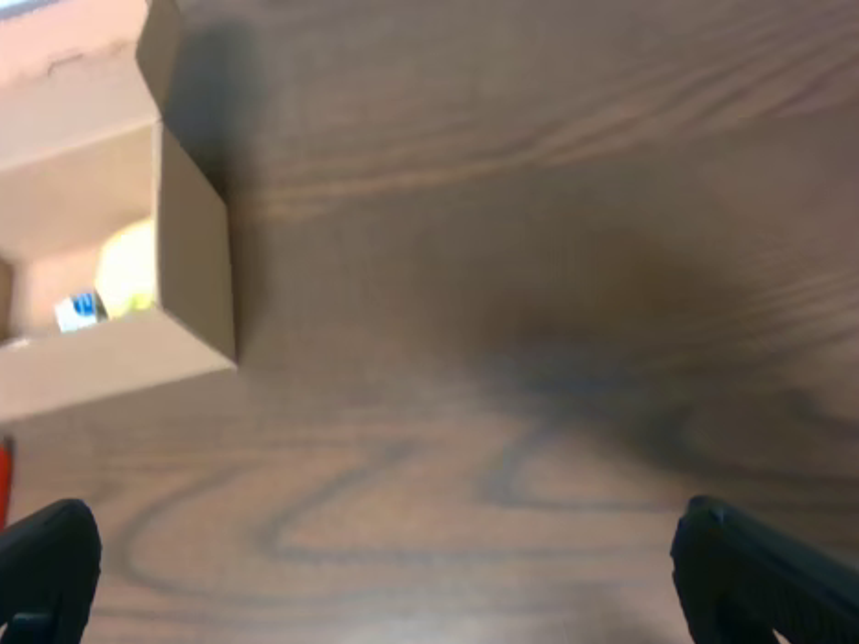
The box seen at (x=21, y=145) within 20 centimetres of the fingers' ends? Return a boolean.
false
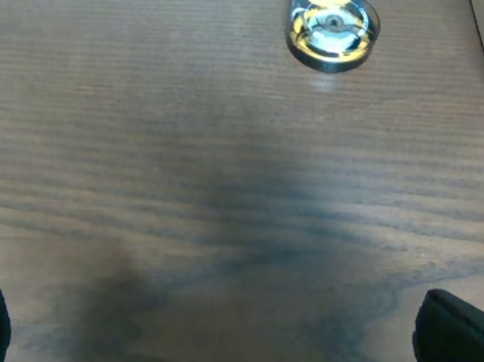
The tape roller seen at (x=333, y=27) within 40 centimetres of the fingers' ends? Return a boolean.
true
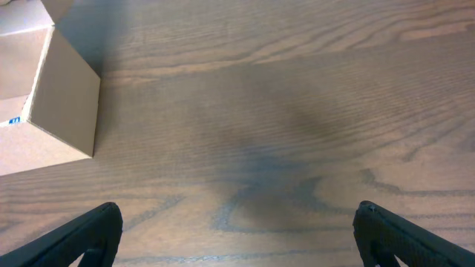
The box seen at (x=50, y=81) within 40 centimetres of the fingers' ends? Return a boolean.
true
